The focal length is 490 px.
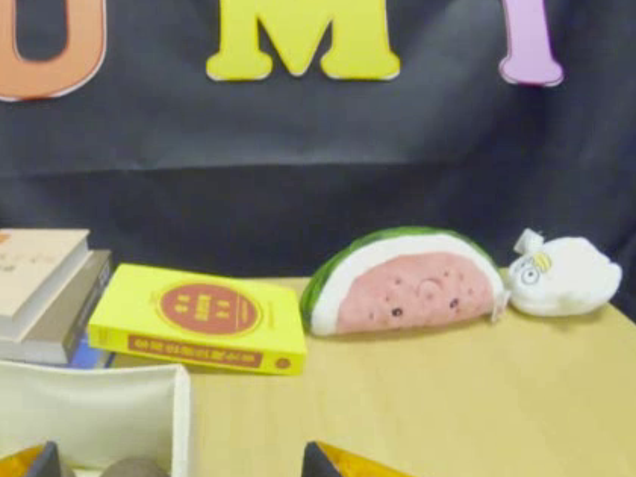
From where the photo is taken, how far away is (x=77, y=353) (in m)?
0.507

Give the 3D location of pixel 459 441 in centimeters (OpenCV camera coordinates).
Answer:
(16.7, 24.5, 47.2)

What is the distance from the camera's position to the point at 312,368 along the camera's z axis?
59.9 centimetres

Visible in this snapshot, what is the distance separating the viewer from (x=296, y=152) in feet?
2.940

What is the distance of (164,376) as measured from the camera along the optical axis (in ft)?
1.016

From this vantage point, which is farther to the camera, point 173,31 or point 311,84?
point 311,84

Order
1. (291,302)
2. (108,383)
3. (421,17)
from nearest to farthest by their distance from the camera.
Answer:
(108,383) < (291,302) < (421,17)

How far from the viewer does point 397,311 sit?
653mm

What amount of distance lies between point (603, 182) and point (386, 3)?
70.7cm

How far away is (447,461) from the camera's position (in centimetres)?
44.0

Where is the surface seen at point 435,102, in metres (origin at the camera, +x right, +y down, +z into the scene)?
(0.244, -0.302, 0.916)

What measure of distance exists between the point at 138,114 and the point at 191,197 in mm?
203

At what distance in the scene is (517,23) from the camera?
875 millimetres

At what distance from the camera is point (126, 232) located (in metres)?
0.868

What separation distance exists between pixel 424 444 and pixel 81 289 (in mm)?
482

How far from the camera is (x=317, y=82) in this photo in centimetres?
86.6

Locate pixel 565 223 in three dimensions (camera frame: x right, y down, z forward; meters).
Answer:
(0.611, -0.040, 1.074)

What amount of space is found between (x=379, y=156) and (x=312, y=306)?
1.352 feet

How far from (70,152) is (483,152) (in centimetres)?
82.4

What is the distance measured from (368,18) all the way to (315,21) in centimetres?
10.5

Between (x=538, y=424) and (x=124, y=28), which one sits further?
(x=124, y=28)

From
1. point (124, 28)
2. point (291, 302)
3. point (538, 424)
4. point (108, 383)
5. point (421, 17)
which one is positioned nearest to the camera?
point (108, 383)
